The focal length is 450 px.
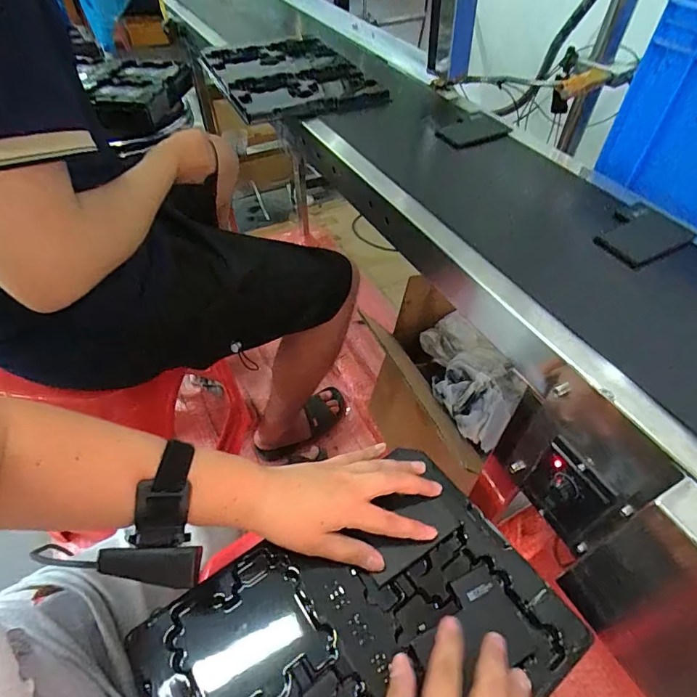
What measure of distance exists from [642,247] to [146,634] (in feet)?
1.769

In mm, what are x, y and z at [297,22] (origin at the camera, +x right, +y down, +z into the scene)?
(-136, -862, 1203)

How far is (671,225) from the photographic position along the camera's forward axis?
44.2cm

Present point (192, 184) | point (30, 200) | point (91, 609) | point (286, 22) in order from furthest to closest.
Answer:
1. point (286, 22)
2. point (192, 184)
3. point (91, 609)
4. point (30, 200)

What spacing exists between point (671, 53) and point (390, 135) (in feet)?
1.307

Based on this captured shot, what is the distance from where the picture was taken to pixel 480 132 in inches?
23.37

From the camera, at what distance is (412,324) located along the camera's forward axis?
999mm

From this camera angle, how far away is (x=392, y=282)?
1623mm

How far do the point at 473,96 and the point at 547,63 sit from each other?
0.192 metres

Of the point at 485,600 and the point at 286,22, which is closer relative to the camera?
the point at 485,600

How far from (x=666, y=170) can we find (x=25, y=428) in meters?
0.751

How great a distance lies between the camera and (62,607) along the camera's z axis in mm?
400

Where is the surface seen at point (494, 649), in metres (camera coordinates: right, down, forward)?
(0.101, 0.210, 0.316)

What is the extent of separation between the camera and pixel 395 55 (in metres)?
1.014

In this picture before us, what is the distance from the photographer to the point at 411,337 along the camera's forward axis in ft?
3.347

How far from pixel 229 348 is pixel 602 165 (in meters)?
0.636

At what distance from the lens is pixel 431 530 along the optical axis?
39.0 cm

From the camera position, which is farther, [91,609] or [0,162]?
[91,609]

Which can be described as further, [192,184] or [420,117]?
[420,117]

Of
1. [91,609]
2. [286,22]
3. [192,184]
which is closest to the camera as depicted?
[91,609]

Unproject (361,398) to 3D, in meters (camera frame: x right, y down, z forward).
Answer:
(0.035, 0.129, 1.175)

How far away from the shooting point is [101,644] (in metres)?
0.389

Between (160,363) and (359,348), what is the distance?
2.305ft
